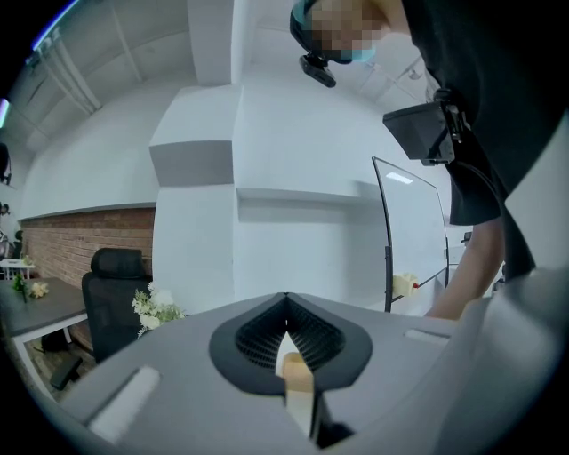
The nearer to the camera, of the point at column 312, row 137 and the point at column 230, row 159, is the point at column 230, row 159.
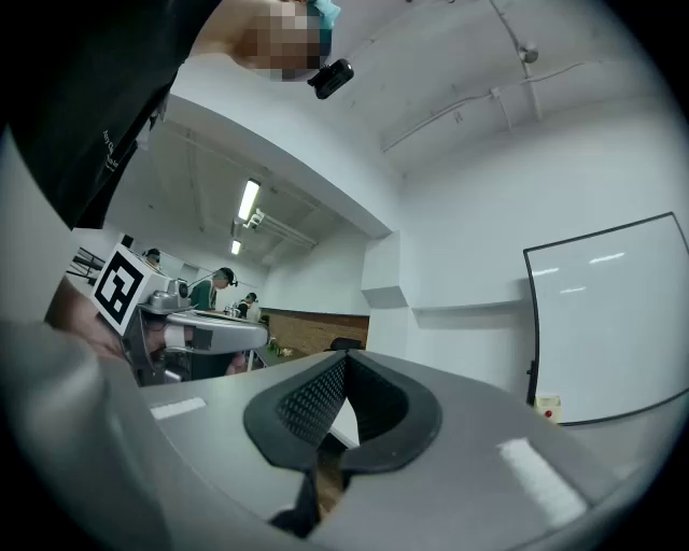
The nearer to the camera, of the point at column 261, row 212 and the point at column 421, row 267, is the point at column 421, row 267.
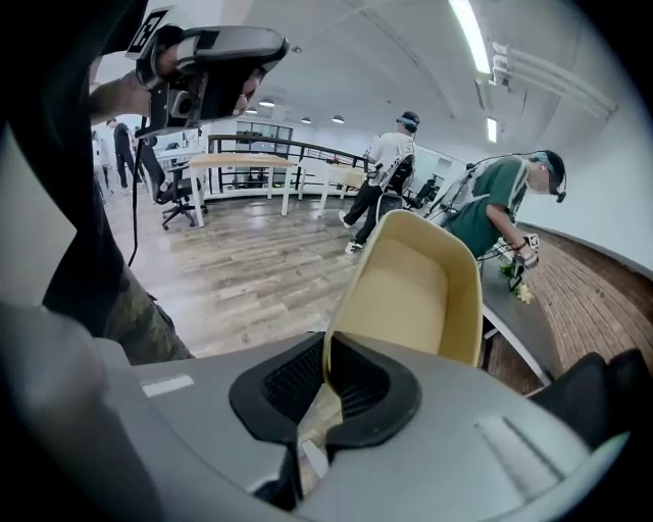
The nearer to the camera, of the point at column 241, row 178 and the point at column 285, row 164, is the point at column 285, row 164.
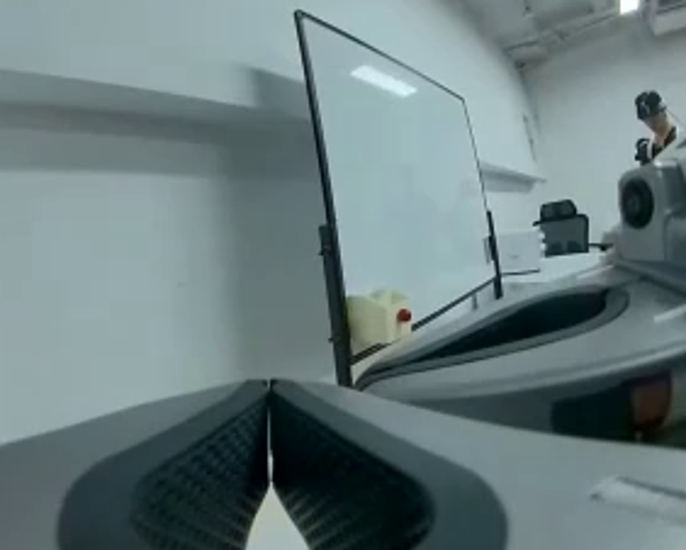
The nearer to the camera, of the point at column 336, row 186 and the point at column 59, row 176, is the point at column 59, row 176.
